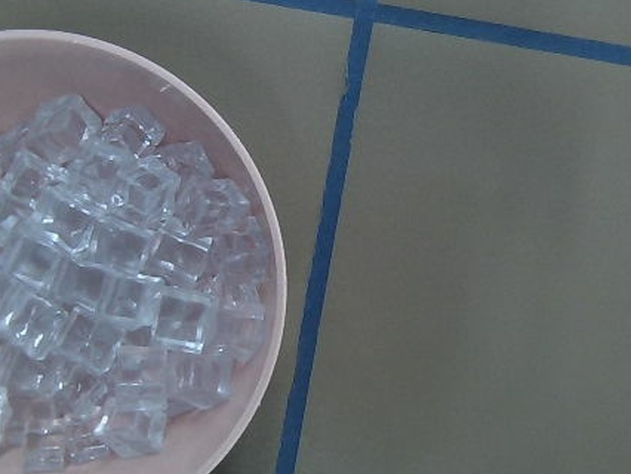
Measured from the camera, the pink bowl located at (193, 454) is 29.7 cm away.
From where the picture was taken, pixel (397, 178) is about 36.4 cm away.
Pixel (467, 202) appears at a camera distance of 36.2 cm.
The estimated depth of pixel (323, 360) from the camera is 36.2 cm.
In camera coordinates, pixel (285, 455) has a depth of 36.0 cm.
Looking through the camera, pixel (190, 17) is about 37.0 cm away.
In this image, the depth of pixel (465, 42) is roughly 36.5 cm.
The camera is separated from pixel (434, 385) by 35.9 cm.
